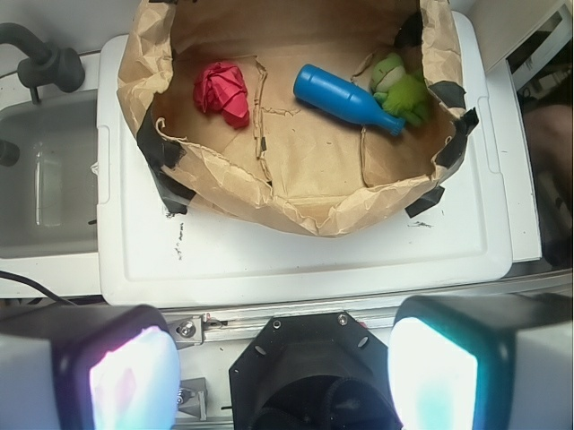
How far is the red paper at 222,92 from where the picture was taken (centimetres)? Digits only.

26.9

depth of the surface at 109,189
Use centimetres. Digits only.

31.4

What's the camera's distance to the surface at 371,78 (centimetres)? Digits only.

30.3

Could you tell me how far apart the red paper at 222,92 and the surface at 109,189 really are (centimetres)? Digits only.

16.1

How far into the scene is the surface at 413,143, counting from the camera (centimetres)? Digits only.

29.9

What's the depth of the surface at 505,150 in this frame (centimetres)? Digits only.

30.4

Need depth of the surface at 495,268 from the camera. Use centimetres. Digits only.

29.1

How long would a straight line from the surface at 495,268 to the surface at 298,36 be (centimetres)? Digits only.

32.0

